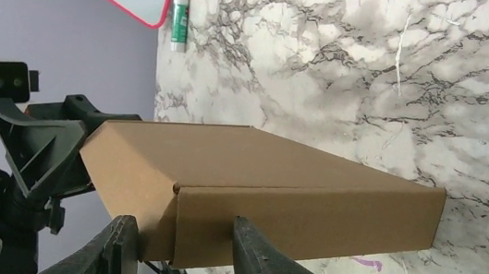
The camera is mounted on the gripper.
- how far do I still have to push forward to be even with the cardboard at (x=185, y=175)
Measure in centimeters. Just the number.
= 1.9
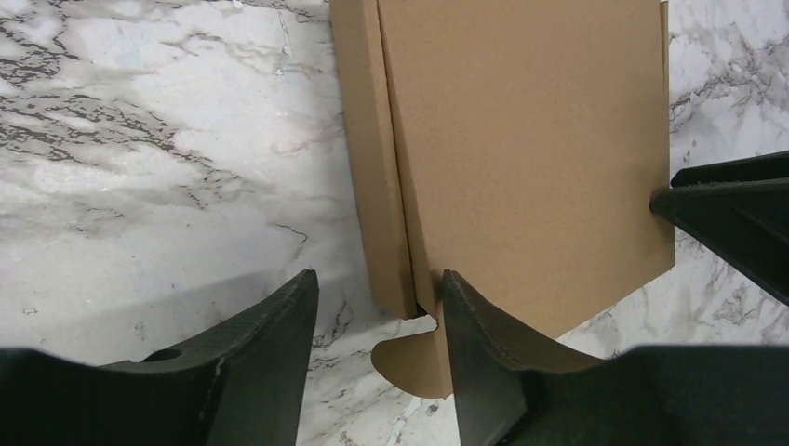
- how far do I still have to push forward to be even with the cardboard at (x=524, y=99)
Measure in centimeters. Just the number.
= 7.4
